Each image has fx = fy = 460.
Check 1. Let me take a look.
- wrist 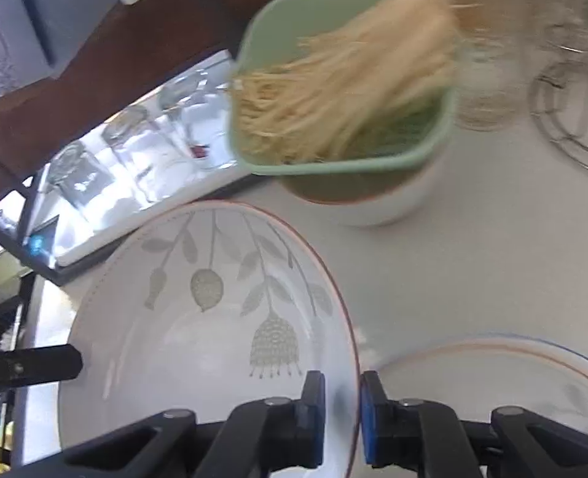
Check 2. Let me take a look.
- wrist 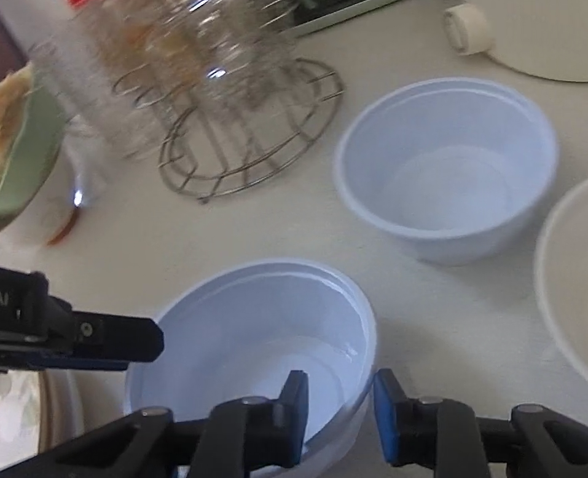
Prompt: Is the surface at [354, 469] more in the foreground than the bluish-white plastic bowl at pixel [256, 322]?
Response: yes

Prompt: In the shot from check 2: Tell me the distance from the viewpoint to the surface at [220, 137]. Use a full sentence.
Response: The scene depth at the surface at [220, 137] is 36.2 centimetres.

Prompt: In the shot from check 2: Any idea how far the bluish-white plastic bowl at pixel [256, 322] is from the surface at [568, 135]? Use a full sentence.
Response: As the crow flies, the bluish-white plastic bowl at pixel [256, 322] to the surface at [568, 135] is 21.2 centimetres.

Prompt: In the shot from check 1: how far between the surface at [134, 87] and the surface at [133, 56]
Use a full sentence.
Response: The distance from the surface at [134, 87] to the surface at [133, 56] is 3.1 centimetres.

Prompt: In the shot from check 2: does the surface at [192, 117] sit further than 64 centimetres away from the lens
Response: no

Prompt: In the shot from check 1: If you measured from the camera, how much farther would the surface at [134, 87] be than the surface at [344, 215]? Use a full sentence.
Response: The difference in camera distance, the surface at [134, 87] minus the surface at [344, 215], is 8.1 centimetres.

